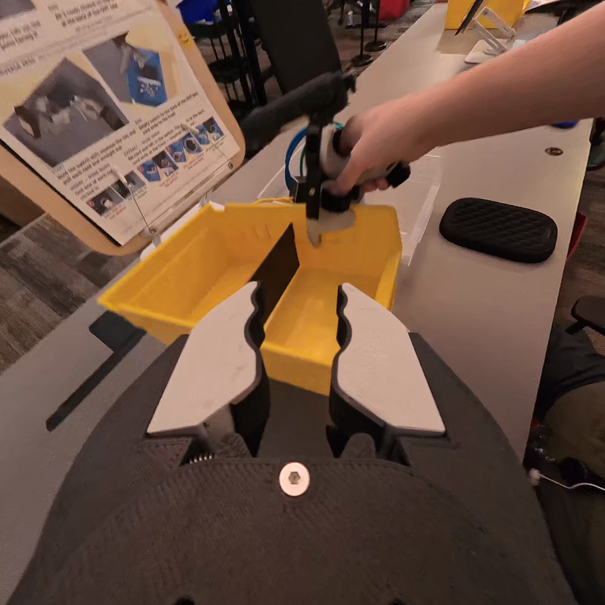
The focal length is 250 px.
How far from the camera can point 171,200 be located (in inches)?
16.52

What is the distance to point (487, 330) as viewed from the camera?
393 millimetres

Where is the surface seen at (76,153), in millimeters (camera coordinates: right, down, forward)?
(-297, -195, 333)

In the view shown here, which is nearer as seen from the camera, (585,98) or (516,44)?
(585,98)

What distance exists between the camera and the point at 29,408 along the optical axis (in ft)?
1.376

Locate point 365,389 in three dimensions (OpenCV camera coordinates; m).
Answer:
(0.018, 0.025, 0.072)

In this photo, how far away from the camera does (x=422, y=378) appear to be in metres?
0.075

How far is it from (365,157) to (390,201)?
1.168 ft

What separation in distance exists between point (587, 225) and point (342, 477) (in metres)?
1.994

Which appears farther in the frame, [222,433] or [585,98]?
[585,98]

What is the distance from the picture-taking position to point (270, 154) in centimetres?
74.0

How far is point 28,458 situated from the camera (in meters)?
0.378

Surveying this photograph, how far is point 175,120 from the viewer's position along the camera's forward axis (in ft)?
1.341

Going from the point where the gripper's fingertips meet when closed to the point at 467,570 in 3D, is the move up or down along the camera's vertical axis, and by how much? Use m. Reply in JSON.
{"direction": "down", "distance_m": 0.051}

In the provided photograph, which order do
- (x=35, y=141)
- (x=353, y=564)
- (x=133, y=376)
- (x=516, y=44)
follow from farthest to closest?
(x=516, y=44) → (x=133, y=376) → (x=35, y=141) → (x=353, y=564)

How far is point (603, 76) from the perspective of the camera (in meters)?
0.164

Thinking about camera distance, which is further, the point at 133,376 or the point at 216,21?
the point at 216,21

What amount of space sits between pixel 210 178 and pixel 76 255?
1.902 meters

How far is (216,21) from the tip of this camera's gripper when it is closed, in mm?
2592

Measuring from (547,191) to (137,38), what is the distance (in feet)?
2.521

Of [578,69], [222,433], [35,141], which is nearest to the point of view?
[222,433]

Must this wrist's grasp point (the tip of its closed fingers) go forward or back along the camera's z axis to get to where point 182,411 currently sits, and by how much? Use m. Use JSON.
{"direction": "back", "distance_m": 0.078}

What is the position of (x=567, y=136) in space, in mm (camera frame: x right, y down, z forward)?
(636, -398, 608)

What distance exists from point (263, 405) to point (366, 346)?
3.9 centimetres

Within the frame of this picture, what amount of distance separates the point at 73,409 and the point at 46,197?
1.054 ft

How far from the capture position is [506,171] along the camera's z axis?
57.4cm

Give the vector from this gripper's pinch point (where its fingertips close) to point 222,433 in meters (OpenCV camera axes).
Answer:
(-0.020, 0.043, -0.079)
